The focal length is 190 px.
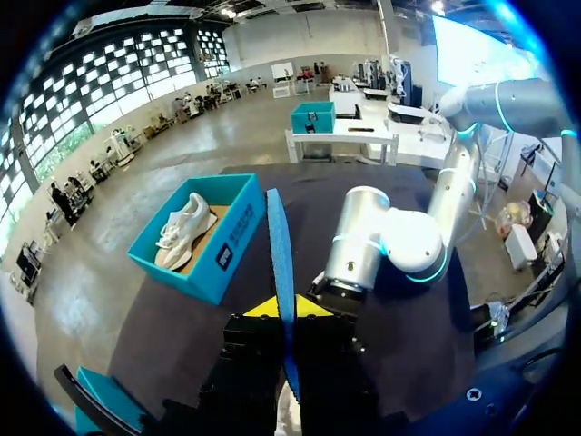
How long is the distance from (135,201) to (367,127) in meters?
3.654

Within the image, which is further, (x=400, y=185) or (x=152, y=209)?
(x=152, y=209)

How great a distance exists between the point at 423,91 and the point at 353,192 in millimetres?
4024

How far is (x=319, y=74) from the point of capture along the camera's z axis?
5690mm

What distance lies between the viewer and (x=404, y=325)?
0.319m

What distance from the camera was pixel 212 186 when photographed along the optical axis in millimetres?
643

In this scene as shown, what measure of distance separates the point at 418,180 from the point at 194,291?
865 millimetres

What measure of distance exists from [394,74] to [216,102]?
7238 mm

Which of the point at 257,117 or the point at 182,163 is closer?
the point at 182,163

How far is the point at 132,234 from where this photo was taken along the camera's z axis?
1991 mm

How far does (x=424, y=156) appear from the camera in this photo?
195.4 centimetres

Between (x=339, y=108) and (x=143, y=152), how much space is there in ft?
21.349

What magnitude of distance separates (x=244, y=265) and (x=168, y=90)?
9177mm

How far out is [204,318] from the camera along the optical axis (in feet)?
1.327

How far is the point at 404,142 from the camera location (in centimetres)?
227.4

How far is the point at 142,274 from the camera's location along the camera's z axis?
1513 mm

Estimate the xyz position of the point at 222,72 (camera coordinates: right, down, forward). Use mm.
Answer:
(-3128, -7103, 6616)

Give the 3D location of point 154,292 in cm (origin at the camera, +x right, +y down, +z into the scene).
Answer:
(-42.4, 21.9, 46.9)

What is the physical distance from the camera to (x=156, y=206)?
90.90 inches

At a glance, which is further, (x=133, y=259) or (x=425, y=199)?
(x=425, y=199)

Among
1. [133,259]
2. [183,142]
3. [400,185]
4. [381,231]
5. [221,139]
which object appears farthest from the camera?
[183,142]

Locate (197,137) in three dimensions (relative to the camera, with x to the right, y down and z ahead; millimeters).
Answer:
(-2453, -2274, 4371)

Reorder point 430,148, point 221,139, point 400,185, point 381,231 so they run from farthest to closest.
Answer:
1. point 221,139
2. point 430,148
3. point 400,185
4. point 381,231
